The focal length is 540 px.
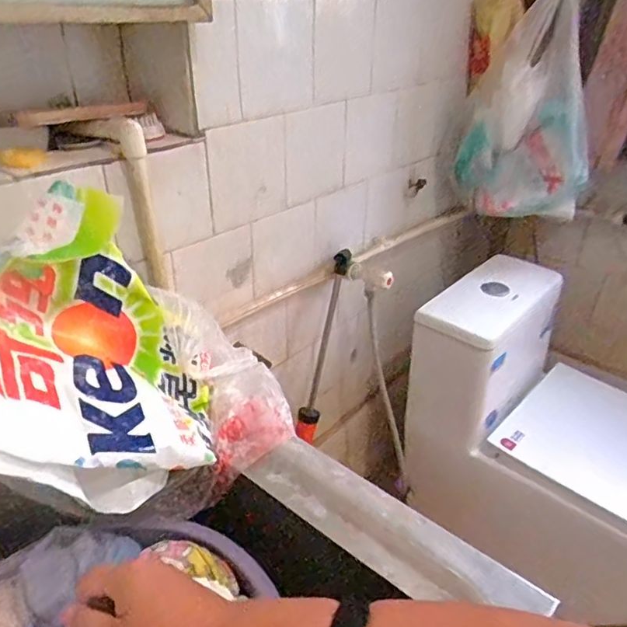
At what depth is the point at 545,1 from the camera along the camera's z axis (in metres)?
0.90

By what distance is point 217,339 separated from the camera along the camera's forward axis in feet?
2.25

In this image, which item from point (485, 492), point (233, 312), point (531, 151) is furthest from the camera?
point (485, 492)

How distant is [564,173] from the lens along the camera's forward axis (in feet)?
3.29

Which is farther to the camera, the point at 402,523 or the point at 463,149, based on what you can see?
the point at 463,149

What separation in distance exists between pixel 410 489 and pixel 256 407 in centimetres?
77.2

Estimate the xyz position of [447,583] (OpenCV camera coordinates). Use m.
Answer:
(0.115, 0.232, 0.458)

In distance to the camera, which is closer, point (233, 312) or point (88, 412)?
point (88, 412)

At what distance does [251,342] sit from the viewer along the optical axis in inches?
38.86

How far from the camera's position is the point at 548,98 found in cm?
93.2

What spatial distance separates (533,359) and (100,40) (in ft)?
3.13

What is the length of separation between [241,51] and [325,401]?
30.68 inches

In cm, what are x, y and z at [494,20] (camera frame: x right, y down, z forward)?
(30.9, -49.8, 94.1)

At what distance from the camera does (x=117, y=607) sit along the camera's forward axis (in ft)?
1.23

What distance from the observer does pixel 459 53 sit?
1017 millimetres

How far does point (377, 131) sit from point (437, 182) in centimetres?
20.7

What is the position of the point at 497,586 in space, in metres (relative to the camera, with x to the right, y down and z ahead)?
(0.157, 0.234, 0.456)

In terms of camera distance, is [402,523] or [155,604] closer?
[155,604]

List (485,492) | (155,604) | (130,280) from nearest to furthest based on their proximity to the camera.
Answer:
(155,604)
(130,280)
(485,492)

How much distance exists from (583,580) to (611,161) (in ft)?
2.81

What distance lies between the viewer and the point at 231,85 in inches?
28.81

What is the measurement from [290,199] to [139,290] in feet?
1.17

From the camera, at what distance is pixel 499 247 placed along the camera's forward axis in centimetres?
123.8
